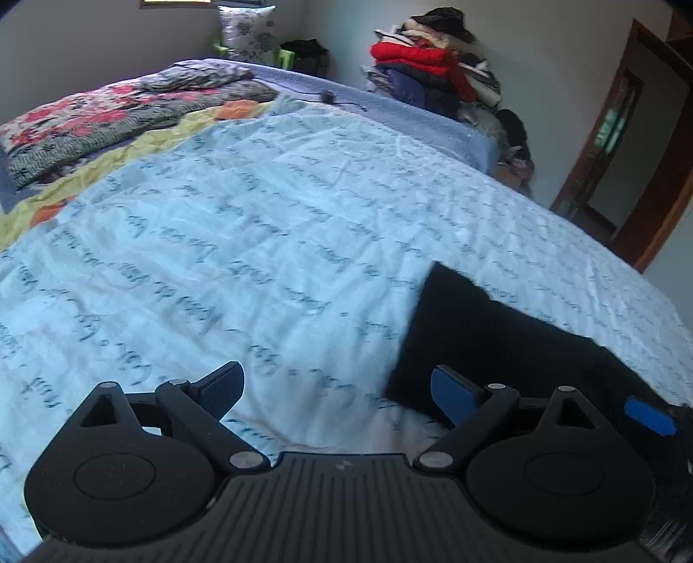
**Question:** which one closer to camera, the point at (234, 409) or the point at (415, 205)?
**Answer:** point at (234, 409)

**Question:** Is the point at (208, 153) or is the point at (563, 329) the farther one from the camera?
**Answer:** point at (208, 153)

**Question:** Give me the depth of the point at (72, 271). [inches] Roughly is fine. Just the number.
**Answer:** 9

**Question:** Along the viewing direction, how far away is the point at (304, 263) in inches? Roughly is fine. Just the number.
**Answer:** 12

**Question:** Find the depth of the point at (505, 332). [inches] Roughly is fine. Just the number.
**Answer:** 12

